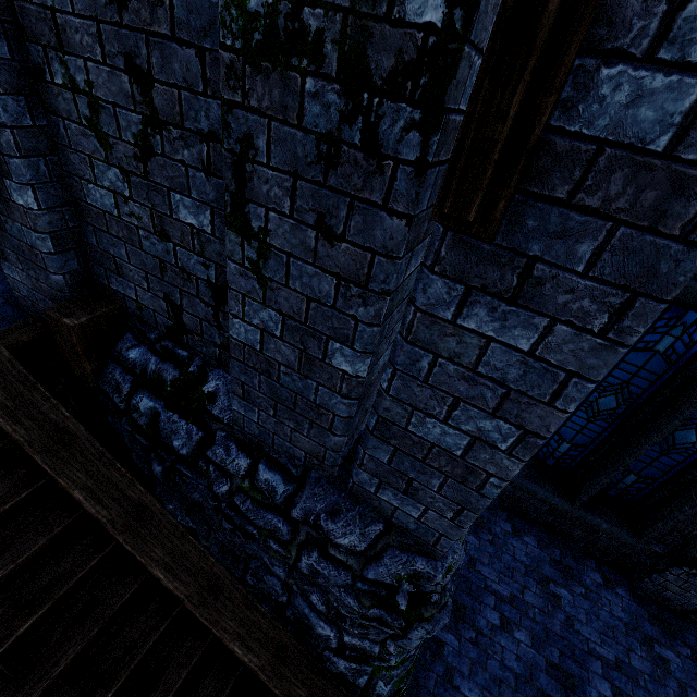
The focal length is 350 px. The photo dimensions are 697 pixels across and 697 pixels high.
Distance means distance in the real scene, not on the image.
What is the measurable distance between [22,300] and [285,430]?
3.34 m

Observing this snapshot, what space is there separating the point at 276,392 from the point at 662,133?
2.17m

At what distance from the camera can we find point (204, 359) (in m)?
3.14

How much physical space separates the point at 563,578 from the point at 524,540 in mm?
708

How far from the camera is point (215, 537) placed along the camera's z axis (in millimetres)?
3604

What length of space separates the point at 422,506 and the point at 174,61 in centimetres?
293

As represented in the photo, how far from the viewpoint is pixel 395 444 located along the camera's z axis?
6.85 feet

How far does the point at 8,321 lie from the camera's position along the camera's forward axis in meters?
3.58

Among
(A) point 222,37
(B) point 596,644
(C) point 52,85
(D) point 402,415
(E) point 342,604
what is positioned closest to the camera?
(A) point 222,37

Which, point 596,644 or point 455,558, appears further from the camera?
point 596,644

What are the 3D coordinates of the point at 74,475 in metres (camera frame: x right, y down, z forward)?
(-2.23, 1.03, 2.84)

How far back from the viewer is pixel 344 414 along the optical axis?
7.14ft

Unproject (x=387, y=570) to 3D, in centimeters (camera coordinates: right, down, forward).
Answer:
(28, 161, 253)

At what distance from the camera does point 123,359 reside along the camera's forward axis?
10.6 ft

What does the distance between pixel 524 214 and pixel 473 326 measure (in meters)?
0.47

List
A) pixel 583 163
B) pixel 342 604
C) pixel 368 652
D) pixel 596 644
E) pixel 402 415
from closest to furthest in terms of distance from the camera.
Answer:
pixel 583 163 → pixel 402 415 → pixel 342 604 → pixel 368 652 → pixel 596 644

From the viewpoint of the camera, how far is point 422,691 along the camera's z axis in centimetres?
425

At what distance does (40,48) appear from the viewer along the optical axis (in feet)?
7.26

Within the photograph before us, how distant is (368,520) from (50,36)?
374 centimetres

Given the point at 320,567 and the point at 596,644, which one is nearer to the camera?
the point at 320,567

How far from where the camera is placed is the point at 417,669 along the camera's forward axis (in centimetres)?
441

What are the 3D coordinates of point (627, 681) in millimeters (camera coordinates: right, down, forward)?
(3782, 4505, 4719)

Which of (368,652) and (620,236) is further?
(368,652)
